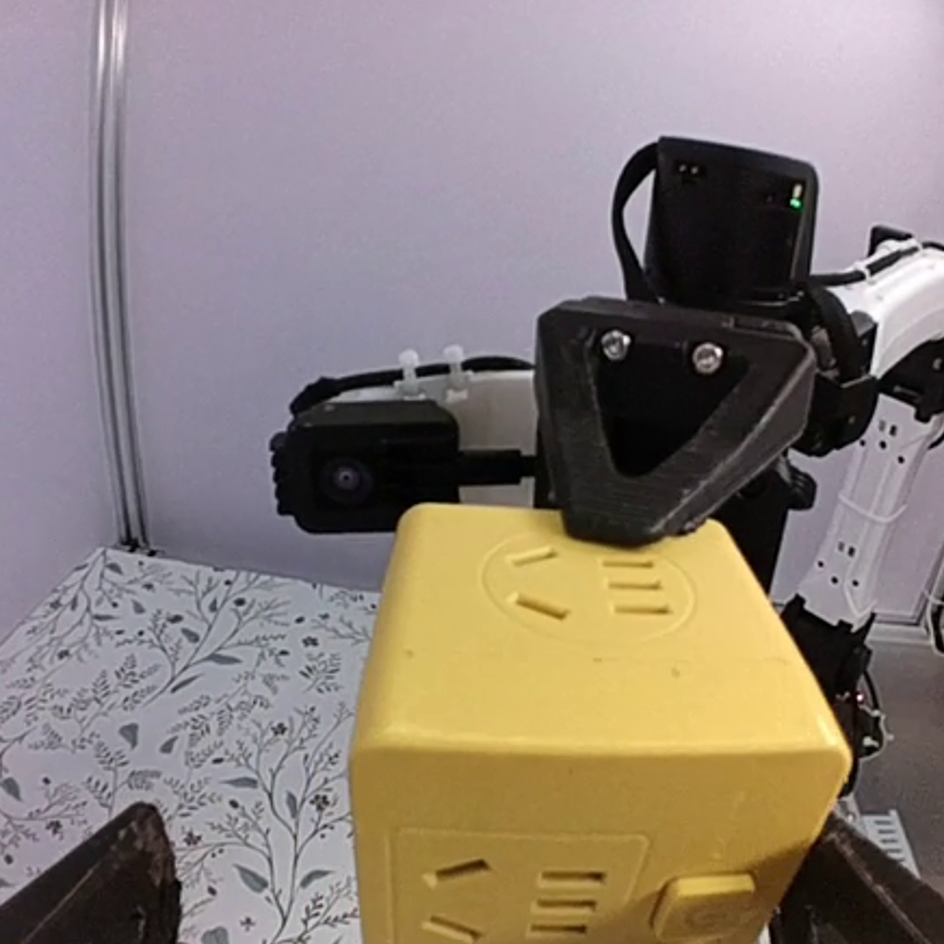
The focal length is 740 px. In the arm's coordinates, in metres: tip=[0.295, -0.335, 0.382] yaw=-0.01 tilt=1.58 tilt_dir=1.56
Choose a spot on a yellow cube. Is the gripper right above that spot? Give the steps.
Yellow cube: pixel (602, 758)
Spot straight below the gripper: (476, 860)
Offset right in the picture ~ 0.011 m
Offset up in the picture ~ -0.008 m (measured in the arm's xy plane; from this camera angle, the point appears above the landing spot)
Picture right, in the arm's axes = (cos(yaw), sin(yaw)) = (cos(-0.01), sin(-0.01)) = (1.000, -0.010)
Picture up, in the arm's axes = (-sin(yaw), cos(yaw)) = (0.010, 1.000)
Move = offset right * picture right + offset up * picture up = 0.011 * (1.000, -0.010) + (-0.008) * (0.010, 1.000) = (0.011, -0.008) m
New position = tip + move = (0.295, -0.335) + (0.011, -0.008) = (0.306, -0.343) m
Length of the move = sqrt(0.011**2 + (-0.008)**2) = 0.014 m
Lined up (within 0.02 m)? 0.014 < 0.02, so yes
